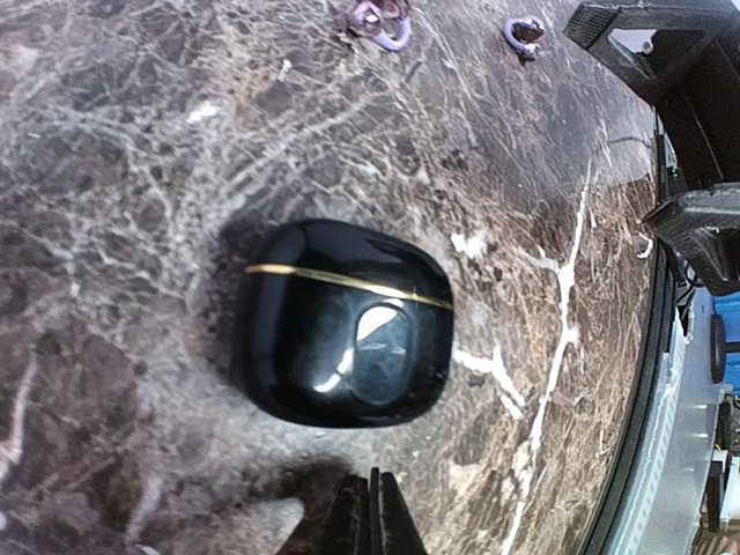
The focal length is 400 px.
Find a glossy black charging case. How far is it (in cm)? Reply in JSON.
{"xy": [342, 341], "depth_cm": 7.4}
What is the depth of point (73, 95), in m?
0.069
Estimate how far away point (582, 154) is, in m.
0.206
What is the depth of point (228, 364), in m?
0.084
